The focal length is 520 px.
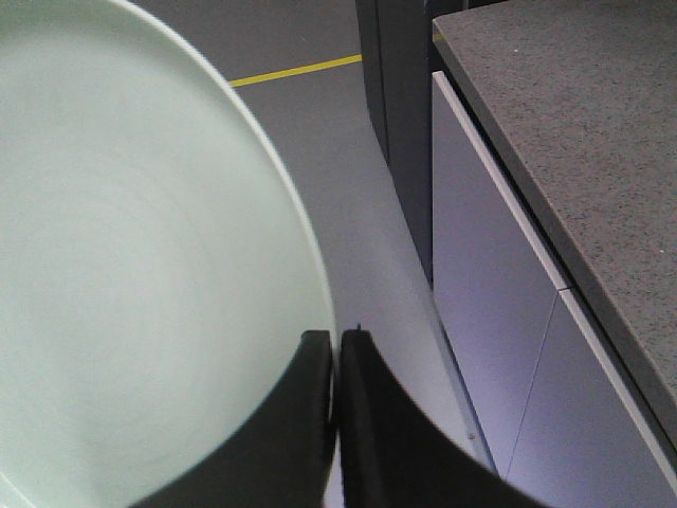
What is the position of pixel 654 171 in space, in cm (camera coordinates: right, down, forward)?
(33.2, -6.8, 54.9)

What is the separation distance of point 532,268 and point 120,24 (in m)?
0.554

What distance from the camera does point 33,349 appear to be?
16.9 cm

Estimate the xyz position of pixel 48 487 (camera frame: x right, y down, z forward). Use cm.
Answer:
(-9.7, 8.4, 17.6)

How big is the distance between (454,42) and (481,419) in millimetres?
745

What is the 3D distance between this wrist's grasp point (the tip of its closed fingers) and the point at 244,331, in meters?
0.041

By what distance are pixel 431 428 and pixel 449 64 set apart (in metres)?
0.789

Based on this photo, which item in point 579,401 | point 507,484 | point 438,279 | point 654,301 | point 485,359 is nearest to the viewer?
point 507,484

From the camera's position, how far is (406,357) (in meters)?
1.355

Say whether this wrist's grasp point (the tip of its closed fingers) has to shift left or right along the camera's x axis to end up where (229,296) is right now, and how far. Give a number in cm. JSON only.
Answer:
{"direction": "left", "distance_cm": 3.1}

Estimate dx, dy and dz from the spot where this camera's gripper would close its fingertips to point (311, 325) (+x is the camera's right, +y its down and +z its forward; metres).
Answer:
(-0.007, -0.006, 0.023)

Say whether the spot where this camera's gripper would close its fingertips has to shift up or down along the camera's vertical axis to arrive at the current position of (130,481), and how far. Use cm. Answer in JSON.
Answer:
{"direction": "down", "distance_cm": 4.7}

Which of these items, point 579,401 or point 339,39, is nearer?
point 579,401

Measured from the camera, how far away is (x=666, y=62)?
667mm

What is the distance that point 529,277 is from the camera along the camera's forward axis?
620 millimetres

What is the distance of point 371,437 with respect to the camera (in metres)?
0.075

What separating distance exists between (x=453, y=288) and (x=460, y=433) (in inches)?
14.87

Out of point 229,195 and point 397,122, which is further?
point 397,122

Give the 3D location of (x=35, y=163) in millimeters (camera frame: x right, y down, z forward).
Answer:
(-90, -22, 157)

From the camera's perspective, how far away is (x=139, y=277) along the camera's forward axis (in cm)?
15.6

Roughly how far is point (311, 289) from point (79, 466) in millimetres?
102

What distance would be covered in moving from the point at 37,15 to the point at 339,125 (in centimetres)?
196.8

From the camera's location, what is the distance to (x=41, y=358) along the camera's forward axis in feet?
0.554

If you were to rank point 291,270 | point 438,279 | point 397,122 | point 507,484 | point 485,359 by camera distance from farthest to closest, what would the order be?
1. point 397,122
2. point 438,279
3. point 485,359
4. point 291,270
5. point 507,484

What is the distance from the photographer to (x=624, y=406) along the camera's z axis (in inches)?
18.02

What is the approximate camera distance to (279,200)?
0.141 meters

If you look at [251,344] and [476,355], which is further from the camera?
[476,355]
